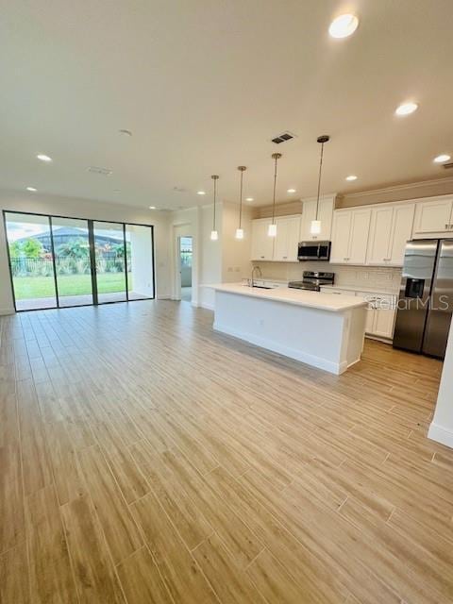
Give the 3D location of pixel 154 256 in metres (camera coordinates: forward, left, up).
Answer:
(8.26, 2.39, 1.52)

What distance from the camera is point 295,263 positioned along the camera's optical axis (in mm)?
6523

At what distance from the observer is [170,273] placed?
861 centimetres

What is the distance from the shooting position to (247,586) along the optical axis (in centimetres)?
117

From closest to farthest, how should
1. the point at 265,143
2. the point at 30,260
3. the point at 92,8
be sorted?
the point at 92,8 → the point at 265,143 → the point at 30,260

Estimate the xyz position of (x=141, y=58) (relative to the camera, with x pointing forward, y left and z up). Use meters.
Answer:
(1.83, 0.63, 1.78)

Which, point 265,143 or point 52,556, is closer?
point 52,556

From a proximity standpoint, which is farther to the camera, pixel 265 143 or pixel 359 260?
pixel 359 260

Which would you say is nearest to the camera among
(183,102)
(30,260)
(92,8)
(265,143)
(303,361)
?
(92,8)

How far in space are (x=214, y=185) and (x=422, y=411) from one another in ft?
15.6

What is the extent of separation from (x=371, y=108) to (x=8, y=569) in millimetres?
4059

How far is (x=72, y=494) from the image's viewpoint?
1602 millimetres

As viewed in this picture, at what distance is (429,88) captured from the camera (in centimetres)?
203

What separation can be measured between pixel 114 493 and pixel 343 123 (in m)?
3.78

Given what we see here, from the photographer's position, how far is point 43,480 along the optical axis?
5.57 feet

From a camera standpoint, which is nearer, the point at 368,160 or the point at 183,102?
the point at 183,102

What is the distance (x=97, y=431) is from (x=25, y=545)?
34.9 inches

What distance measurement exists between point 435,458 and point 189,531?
1.94 m

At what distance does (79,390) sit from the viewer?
2.83 meters

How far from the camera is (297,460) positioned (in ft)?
6.29

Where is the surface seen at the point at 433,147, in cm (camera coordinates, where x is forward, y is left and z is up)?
(307, -255, 190)

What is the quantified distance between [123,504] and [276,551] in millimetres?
941

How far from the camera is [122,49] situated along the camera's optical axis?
5.75ft
